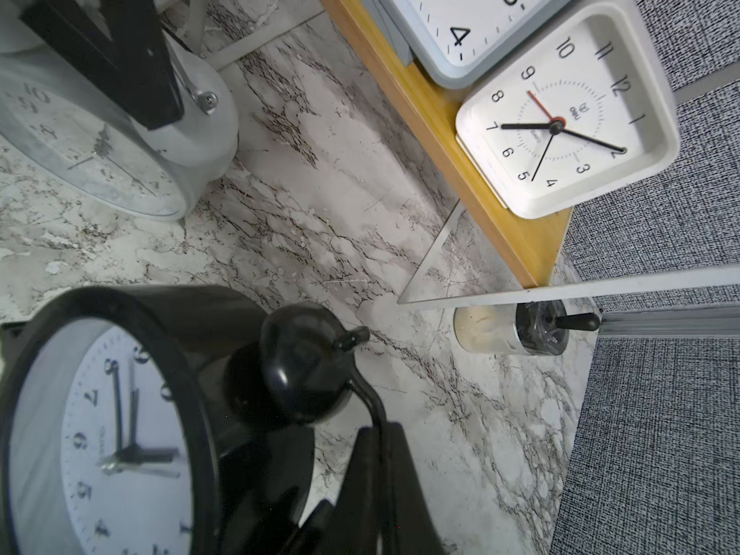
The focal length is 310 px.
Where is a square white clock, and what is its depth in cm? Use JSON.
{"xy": [567, 124], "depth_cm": 17.0}
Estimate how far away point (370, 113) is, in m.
0.381
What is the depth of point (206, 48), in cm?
28.2
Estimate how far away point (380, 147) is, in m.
0.380
